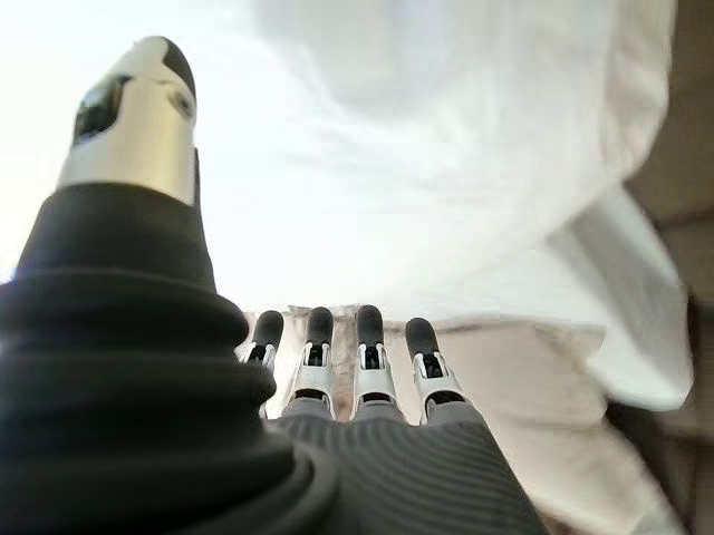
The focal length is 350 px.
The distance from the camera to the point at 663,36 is 352 mm.
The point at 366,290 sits 732 mm from the camera.
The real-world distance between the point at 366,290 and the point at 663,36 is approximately 547 mm.
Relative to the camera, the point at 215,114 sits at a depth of 437 mm.
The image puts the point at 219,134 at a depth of 469 mm.
